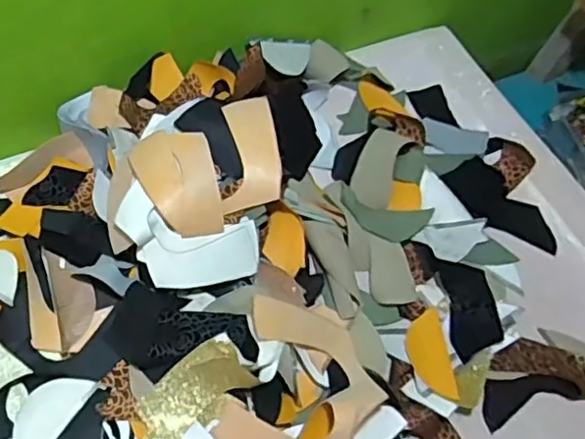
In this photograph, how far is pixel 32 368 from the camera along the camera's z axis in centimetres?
62.4

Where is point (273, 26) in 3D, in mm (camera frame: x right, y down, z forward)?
(-28, -249, 821)

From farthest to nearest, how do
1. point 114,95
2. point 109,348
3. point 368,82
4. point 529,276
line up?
point 368,82 → point 529,276 → point 114,95 → point 109,348

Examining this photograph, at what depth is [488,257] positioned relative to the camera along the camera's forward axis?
817 millimetres

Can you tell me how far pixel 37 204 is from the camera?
0.697 meters

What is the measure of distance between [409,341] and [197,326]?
0.235m

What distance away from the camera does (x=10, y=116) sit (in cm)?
67.6

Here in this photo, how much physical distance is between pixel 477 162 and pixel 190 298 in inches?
15.14

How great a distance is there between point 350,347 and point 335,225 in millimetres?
137

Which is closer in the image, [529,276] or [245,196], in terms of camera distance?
[245,196]

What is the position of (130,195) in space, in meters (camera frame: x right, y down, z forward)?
(-0.177, -0.026, 0.664)

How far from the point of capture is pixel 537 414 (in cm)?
72.6

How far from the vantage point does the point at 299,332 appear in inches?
26.99

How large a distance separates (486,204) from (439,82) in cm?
19.0

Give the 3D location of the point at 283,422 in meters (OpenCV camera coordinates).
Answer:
(-0.012, 0.204, 0.642)

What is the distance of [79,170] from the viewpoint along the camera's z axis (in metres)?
0.721

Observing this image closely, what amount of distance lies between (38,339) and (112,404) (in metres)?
0.104

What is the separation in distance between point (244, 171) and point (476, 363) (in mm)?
314

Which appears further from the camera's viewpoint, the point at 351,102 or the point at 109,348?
the point at 351,102

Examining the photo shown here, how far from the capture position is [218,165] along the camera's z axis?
0.679 meters

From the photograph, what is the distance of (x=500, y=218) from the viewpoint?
83.1cm

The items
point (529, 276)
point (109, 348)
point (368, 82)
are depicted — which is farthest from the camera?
point (368, 82)

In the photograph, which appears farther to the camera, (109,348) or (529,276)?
(529,276)
